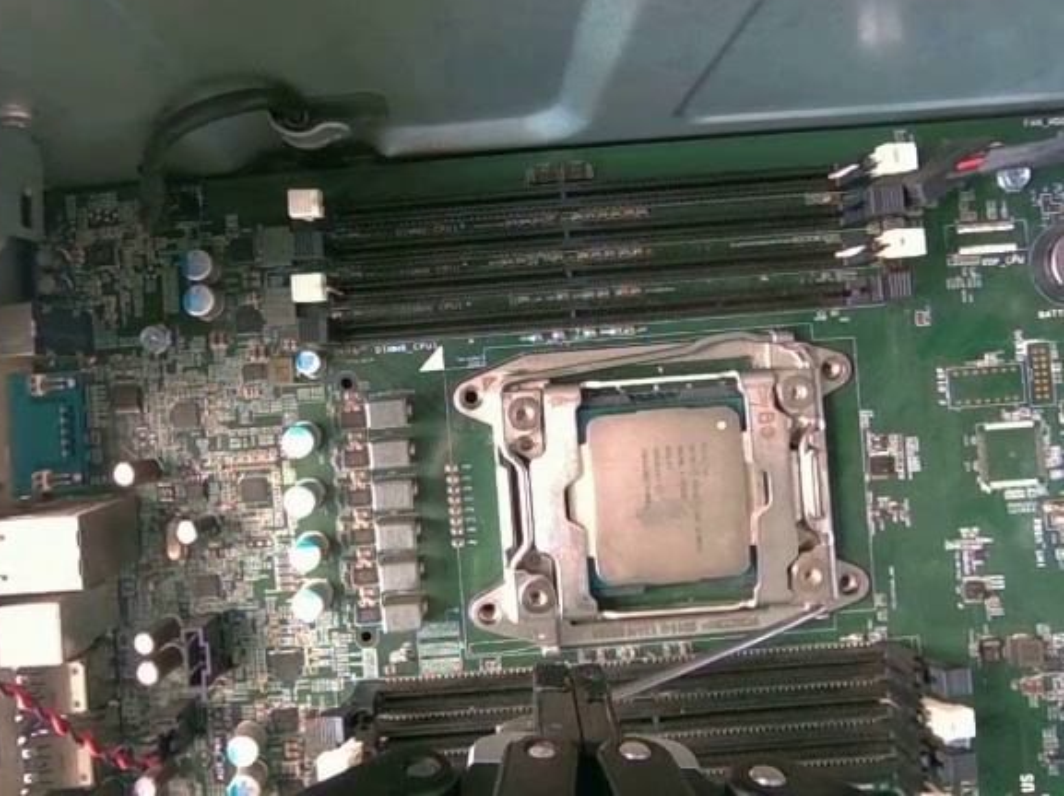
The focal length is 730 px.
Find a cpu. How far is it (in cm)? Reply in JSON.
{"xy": [668, 498], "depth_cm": 18.0}
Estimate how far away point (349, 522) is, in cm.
18.8
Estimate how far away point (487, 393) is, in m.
0.187
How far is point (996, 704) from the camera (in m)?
0.186
